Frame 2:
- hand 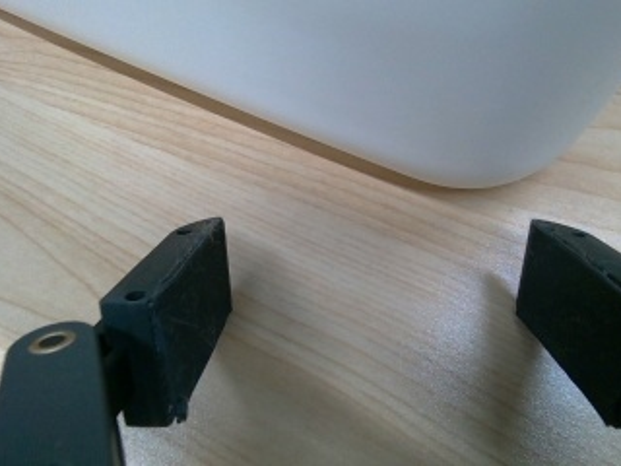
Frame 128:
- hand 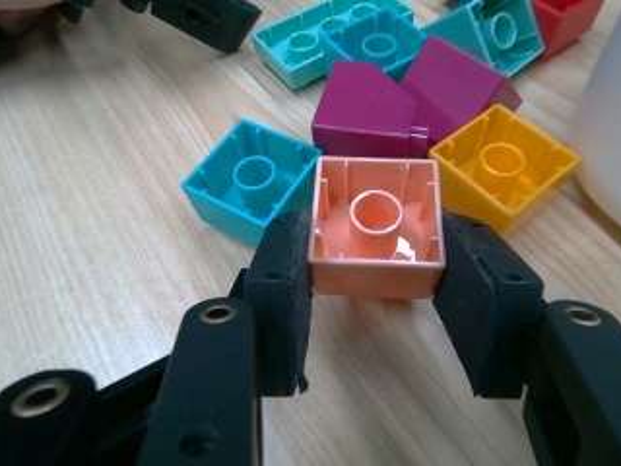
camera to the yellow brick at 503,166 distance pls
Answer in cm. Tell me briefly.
That's 13cm.

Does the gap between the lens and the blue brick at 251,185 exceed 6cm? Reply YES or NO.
YES

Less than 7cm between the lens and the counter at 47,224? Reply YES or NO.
NO

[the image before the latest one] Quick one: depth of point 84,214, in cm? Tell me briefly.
That's 12cm.

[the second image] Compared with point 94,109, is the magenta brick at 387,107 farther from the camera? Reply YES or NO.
NO

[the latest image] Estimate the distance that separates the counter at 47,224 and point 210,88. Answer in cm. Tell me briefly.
approx 8cm

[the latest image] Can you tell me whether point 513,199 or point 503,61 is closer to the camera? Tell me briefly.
The nearer one is point 513,199.

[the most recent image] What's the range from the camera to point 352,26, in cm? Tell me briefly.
Approximately 16cm.

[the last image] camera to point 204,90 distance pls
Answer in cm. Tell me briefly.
Depth: 19cm.

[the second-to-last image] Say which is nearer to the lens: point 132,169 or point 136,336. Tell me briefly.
point 136,336

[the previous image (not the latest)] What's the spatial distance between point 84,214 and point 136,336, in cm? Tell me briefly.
It comes to 7cm.

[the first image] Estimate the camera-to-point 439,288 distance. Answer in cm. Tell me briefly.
Approximately 10cm.

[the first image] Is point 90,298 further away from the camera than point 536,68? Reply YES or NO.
YES

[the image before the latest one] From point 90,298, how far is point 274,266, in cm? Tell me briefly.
It comes to 5cm.

